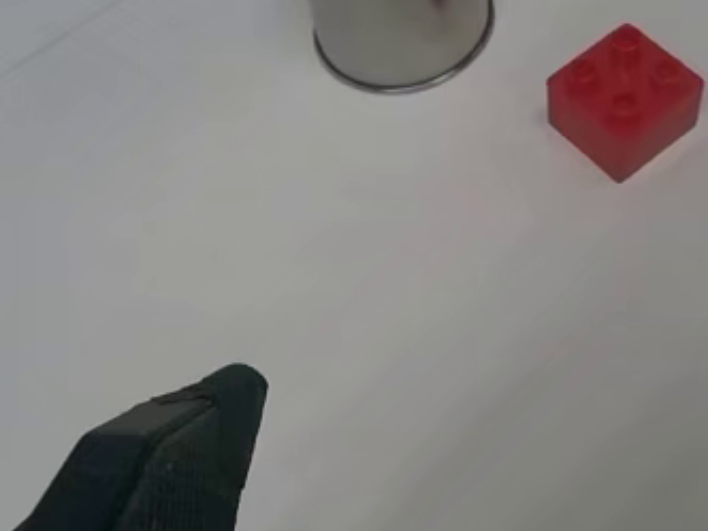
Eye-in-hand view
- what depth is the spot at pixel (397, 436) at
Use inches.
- 8.5 inches
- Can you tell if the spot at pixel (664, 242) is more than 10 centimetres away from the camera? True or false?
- true
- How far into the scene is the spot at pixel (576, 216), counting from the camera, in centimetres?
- 23.9 centimetres
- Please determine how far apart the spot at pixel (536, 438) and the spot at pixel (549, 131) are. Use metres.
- 0.099 metres
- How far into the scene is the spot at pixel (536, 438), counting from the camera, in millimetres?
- 207 millimetres
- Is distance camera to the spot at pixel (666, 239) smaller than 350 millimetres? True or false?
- true
